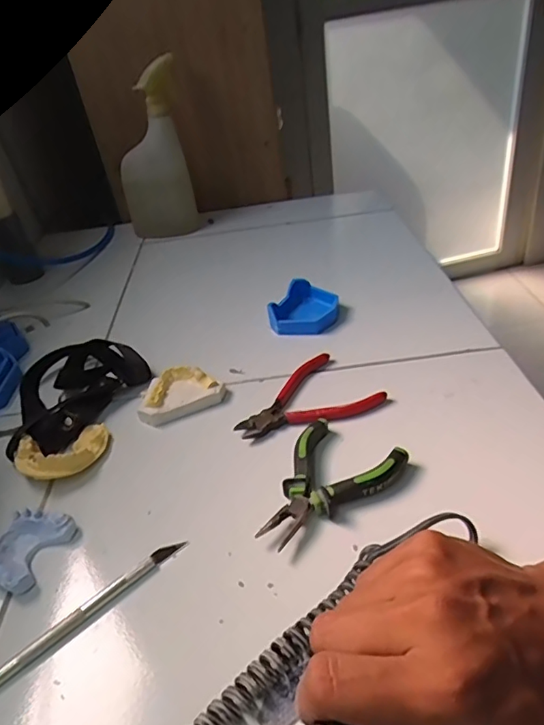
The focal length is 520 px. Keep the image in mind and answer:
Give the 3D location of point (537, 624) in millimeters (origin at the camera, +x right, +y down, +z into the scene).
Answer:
(114, 113, 225)

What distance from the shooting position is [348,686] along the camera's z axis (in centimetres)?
20.1

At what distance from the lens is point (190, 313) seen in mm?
901

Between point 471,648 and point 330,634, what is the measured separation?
0.061 m

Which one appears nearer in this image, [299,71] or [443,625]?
[443,625]

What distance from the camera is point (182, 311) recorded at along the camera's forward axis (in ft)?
2.940

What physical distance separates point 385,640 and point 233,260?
0.694m

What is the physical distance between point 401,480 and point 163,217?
58.4 cm

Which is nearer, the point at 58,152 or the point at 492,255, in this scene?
the point at 58,152

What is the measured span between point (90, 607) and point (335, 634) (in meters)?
0.163

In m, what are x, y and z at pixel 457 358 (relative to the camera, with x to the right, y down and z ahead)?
(0.169, -0.003, 0.475)

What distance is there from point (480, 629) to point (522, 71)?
1.523 meters

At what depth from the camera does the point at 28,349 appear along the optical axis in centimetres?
58.8

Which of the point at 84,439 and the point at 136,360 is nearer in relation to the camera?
the point at 84,439

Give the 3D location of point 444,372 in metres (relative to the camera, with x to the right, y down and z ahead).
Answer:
(0.151, 0.009, 0.460)

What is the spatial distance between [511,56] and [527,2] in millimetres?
182

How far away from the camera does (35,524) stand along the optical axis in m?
0.364

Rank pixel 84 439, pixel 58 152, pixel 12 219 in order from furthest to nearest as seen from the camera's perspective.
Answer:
pixel 58 152 > pixel 12 219 > pixel 84 439

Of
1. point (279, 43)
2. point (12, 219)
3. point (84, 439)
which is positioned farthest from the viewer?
point (279, 43)

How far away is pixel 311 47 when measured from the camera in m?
1.353

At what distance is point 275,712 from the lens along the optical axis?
262 mm

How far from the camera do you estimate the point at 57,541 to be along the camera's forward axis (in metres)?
0.363

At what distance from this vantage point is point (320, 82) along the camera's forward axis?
1435mm
